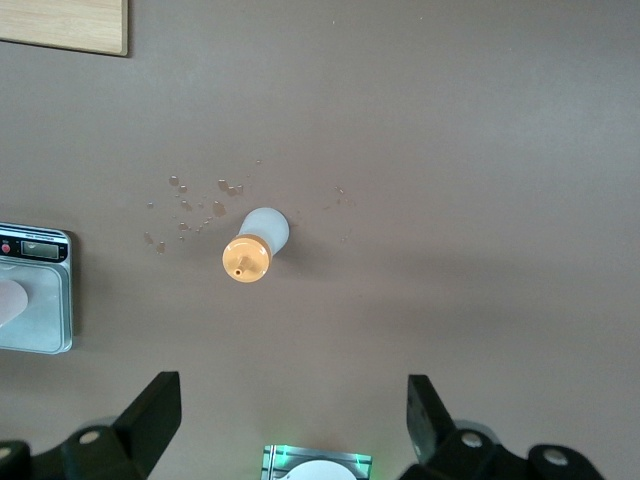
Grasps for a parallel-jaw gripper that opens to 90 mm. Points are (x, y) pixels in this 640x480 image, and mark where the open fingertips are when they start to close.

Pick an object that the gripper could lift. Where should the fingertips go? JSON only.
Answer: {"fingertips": [[221, 239], [275, 273]]}

